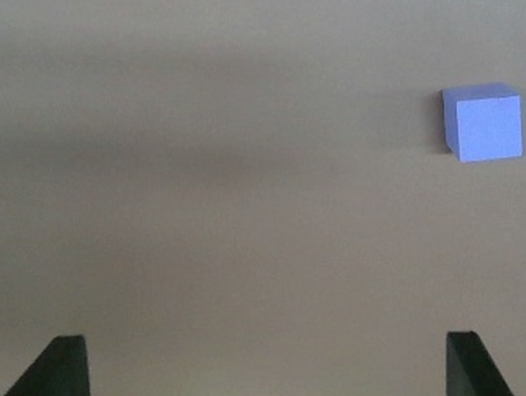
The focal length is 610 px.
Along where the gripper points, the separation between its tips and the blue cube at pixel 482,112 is 40 centimeters.
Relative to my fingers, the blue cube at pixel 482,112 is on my right.
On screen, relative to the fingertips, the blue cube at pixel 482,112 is higher.
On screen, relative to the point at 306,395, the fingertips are higher.
